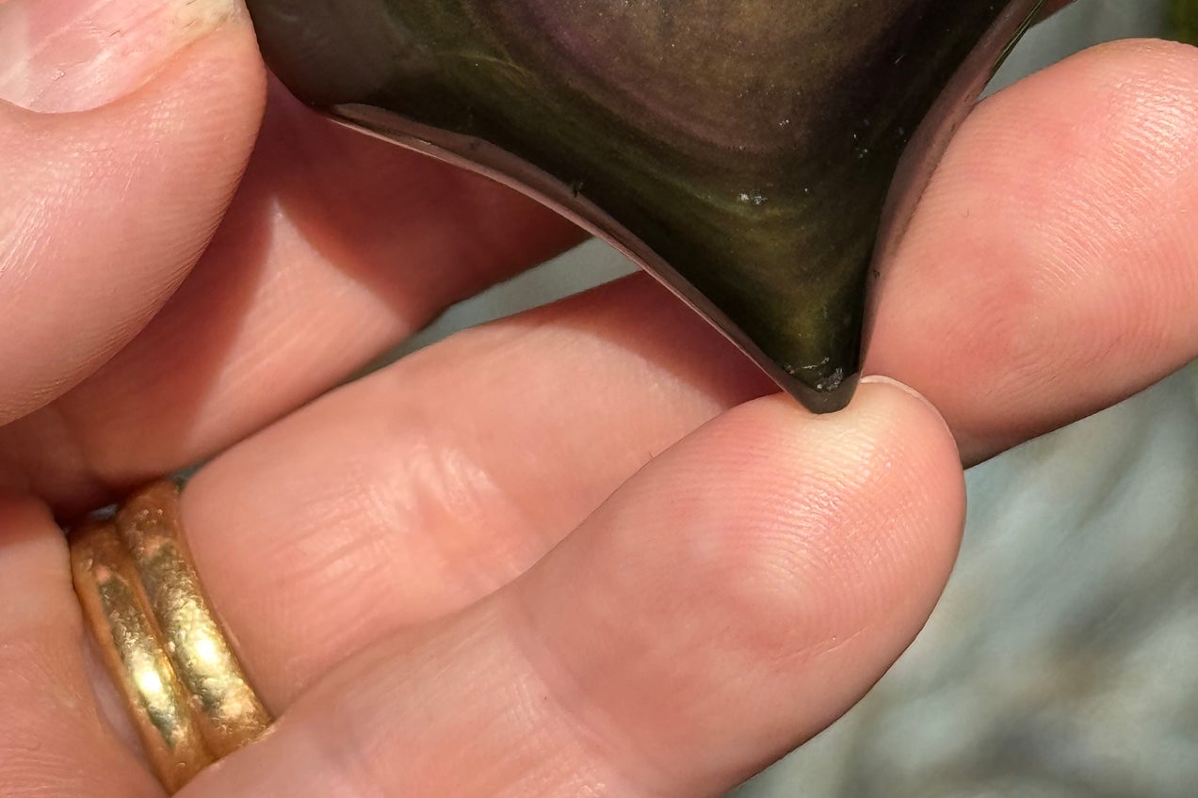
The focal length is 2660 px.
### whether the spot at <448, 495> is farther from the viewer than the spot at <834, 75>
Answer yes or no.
Yes

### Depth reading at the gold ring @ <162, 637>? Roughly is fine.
About 150 mm

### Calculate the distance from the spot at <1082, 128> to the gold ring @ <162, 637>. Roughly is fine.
About 59 mm

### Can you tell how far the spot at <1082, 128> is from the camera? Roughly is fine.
About 141 mm

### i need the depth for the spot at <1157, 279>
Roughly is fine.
About 139 mm

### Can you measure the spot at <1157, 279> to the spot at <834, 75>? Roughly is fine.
About 22 mm

